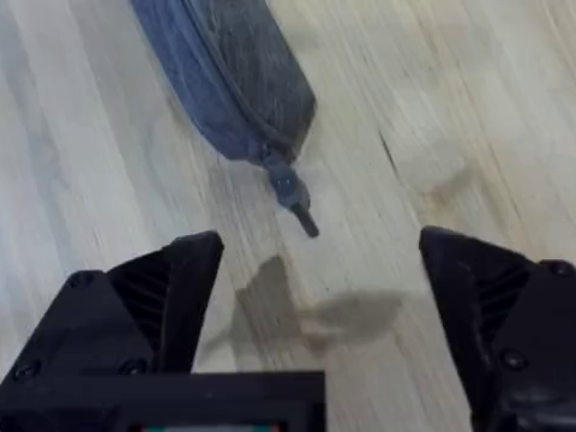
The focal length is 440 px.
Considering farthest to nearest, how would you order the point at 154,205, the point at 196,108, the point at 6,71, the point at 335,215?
the point at 6,71 → the point at 154,205 → the point at 335,215 → the point at 196,108

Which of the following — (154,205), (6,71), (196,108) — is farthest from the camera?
(6,71)

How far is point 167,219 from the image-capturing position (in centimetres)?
32.4

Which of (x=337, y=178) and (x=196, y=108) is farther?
(x=337, y=178)

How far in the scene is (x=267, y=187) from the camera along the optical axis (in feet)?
1.029

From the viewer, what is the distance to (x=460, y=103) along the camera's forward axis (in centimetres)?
29.7

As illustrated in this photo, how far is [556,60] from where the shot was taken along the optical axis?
0.289 metres

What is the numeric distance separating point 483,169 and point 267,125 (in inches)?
5.85

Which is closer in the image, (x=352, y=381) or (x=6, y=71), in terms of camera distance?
(x=352, y=381)

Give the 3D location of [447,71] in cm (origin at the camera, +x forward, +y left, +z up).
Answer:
(30.1, -11.2, 10.2)

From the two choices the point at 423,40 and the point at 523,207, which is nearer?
the point at 523,207

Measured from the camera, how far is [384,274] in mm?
293

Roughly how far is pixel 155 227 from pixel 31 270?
99mm

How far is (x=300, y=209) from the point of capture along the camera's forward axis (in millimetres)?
294

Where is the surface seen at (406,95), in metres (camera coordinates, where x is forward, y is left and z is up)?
(0.304, -0.084, 0.085)

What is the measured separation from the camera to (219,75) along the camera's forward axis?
9.55 inches

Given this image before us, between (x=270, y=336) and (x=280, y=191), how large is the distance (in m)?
0.100

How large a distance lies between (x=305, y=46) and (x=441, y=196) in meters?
0.147

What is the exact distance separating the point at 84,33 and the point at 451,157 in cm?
29.5

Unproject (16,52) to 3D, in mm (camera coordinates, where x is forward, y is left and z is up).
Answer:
(360, 214, 130)

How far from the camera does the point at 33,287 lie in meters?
0.335

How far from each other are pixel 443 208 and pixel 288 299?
12.2cm

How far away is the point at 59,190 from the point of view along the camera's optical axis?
0.341m
